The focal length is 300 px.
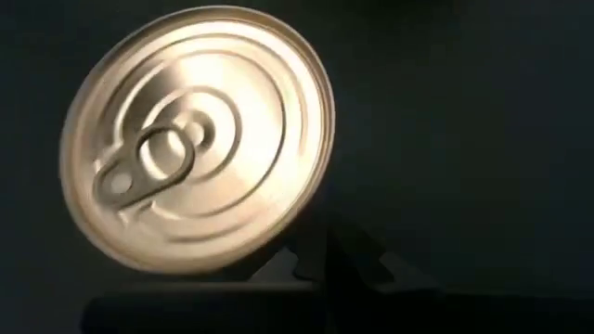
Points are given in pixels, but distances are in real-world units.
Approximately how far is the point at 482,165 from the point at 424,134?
25mm

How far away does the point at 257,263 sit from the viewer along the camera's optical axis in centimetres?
12.0

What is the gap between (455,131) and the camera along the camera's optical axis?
126mm

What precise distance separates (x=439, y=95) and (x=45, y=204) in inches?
7.55

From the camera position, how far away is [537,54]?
12.9 cm

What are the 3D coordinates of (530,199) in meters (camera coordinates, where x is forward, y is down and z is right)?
(0.114, 0.011, 0.089)

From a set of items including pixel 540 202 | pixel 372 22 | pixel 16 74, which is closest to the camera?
pixel 540 202

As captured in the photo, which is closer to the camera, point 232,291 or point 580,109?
point 232,291

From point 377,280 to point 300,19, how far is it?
13.7cm

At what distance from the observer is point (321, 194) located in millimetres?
126

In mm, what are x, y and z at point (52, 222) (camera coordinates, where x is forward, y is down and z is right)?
(141, 25, -116)

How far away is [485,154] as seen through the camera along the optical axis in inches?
4.76

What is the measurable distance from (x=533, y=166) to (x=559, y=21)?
70 mm

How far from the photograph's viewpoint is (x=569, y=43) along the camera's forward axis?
0.422ft

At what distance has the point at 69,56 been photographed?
17.0 cm

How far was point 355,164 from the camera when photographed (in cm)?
12.8

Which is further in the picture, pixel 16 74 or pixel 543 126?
pixel 16 74
